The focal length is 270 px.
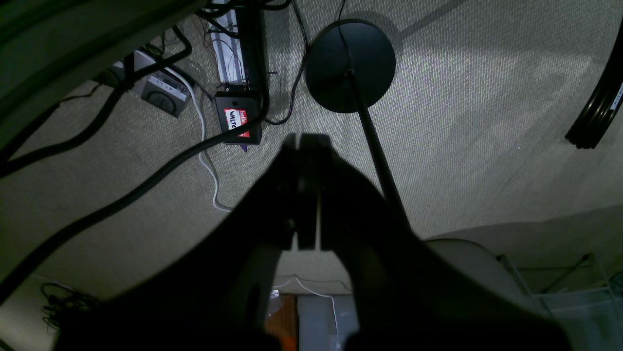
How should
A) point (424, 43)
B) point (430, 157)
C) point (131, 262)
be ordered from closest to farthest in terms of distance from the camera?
point (424, 43), point (430, 157), point (131, 262)

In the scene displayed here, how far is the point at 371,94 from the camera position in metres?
0.692

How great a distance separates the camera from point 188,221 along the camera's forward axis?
1057 mm

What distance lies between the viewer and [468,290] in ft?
0.169

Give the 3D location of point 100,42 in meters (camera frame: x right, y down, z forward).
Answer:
(-0.145, -0.091, 0.181)

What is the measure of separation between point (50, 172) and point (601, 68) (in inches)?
65.56

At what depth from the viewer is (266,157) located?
0.857 metres

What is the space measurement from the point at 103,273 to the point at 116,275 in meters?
0.055

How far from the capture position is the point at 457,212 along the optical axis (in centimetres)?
108.1

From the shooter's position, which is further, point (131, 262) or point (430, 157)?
point (131, 262)

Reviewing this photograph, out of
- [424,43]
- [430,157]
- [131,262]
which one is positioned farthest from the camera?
[131,262]

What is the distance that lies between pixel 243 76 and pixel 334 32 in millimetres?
229

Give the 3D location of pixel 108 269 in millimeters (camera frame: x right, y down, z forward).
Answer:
(-984, 453, 1277)

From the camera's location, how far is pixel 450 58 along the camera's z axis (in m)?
0.667

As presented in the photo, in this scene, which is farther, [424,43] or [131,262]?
[131,262]

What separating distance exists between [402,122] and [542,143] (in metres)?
0.493

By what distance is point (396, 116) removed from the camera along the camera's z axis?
77.2cm

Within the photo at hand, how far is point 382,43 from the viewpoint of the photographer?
0.612 metres

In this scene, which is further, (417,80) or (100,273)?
(100,273)

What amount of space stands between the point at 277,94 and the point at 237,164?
27.9 cm

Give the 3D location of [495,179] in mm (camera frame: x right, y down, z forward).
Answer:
(663, 12, 960)

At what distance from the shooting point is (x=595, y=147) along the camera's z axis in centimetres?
87.8

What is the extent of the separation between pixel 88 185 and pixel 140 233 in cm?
28.7
